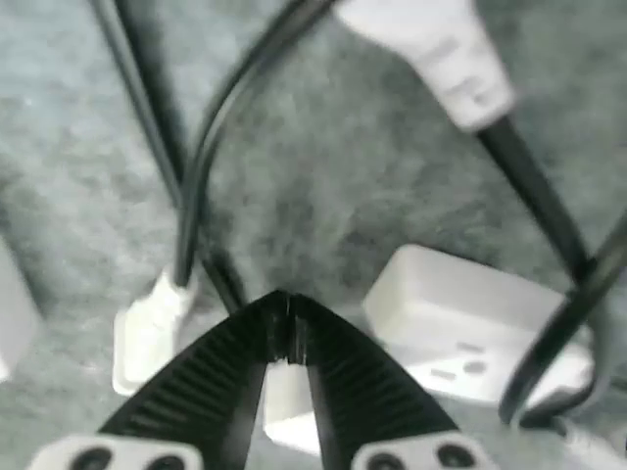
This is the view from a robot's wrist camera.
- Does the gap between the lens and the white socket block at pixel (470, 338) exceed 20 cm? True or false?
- False
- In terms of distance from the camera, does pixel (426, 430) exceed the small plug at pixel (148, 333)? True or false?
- False
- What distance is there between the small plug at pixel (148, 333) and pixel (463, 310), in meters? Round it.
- Around 0.08 m, point to point.
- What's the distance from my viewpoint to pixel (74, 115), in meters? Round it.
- Somewhere near 0.08 m.
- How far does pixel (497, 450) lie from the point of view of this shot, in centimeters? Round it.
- About 18 cm.
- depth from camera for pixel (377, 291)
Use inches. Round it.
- It's roughly 4 in from the lens.
